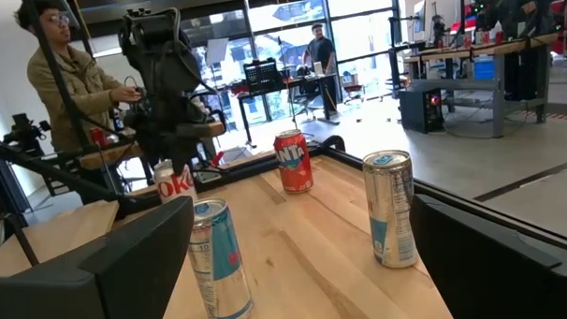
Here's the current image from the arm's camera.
Query: Can you measure point (302, 65) to the table located at (303, 241)?
A: 3.85 metres
B: 2.21 metres
Result: A
Query: What's the distance to the table located at (303, 241) from the camera position?
A: 0.46 metres
B: 0.22 metres
Result: A
Query: Has point (506, 159) got more than 4.6 metres of space between it and the camera?
A: Yes
B: No
Result: B
Query: For the log: distance between point (161, 123) and point (506, 159)?
A: 1.64 metres
B: 0.57 metres
C: 2.77 metres
D: 0.96 metres
Result: C
Query: From the camera, how far is point (312, 107)?
A: 6.87 metres
B: 2.77 metres
C: 10.82 metres
D: 4.36 metres
Result: D
Query: What's the camera's distance to point (370, 264)?
A: 0.38 metres
B: 0.21 metres
Result: A
Query: For my depth test, please say which of point (302, 65) and point (549, 148) is the farther object.
A: point (302, 65)
B: point (549, 148)
Result: A
Query: What's the range from the camera to point (161, 123)?
A: 0.14 metres
B: 0.52 metres
C: 0.07 metres
D: 0.27 metres
Result: B
